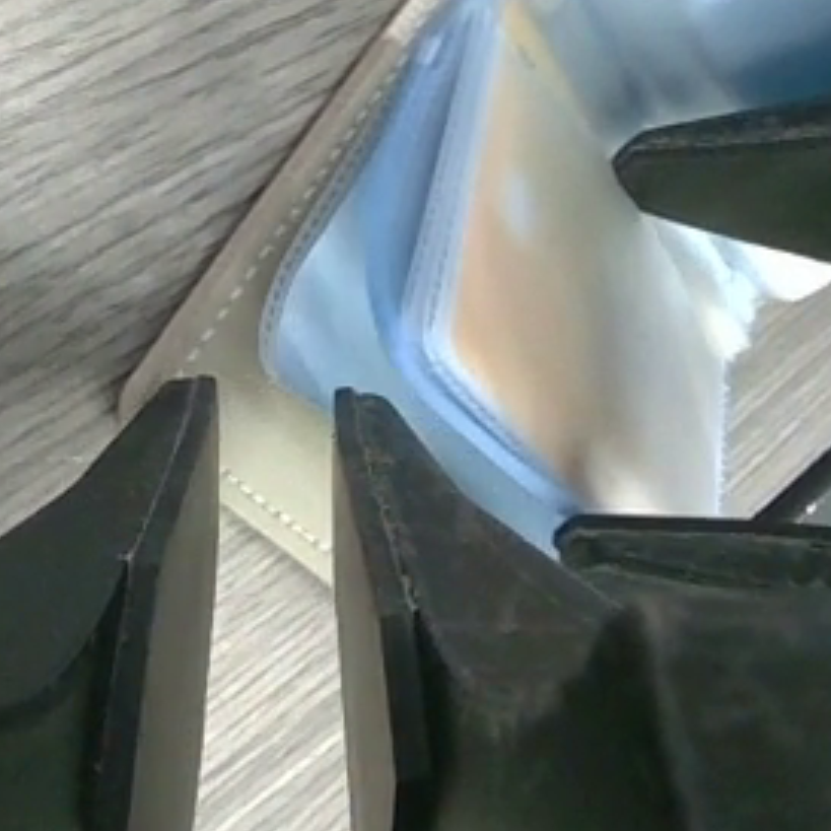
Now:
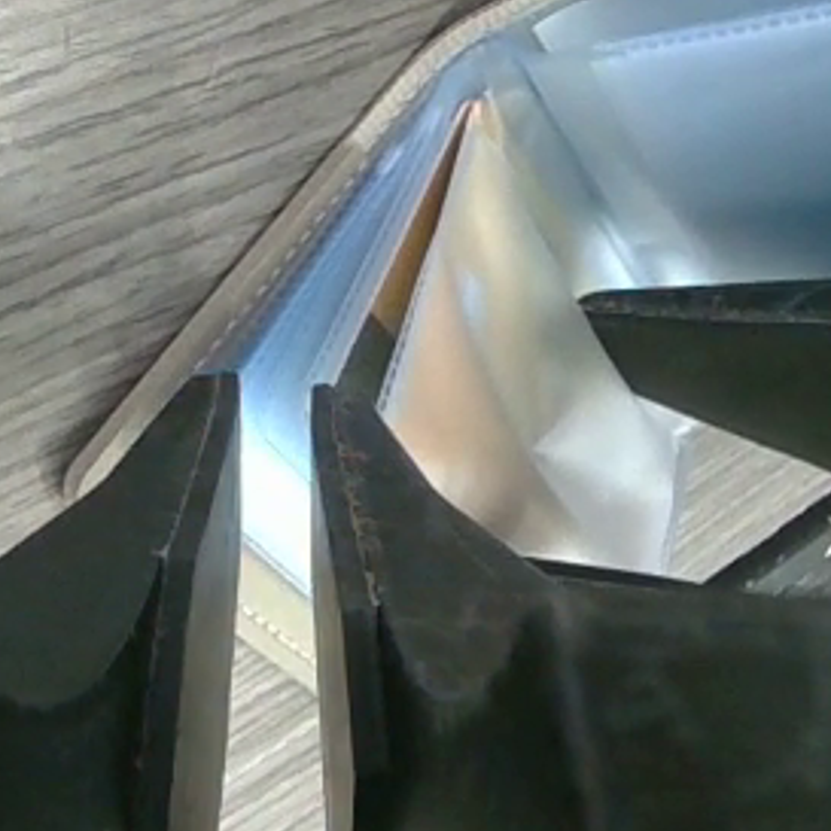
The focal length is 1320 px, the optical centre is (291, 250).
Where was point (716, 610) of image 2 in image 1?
on the gripper
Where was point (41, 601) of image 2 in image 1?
on the gripper
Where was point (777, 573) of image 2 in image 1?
out of view
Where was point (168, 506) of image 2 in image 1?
on the gripper
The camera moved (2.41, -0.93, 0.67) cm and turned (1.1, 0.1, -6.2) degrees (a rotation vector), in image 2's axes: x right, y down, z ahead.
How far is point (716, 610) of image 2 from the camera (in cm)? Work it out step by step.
In image 1: it moves with the camera, so can't triangulate
Estimated depth ≈ 3.4 cm
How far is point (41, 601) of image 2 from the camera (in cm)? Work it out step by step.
In image 1: it moves with the camera, so can't triangulate
Estimated depth ≈ 8.4 cm
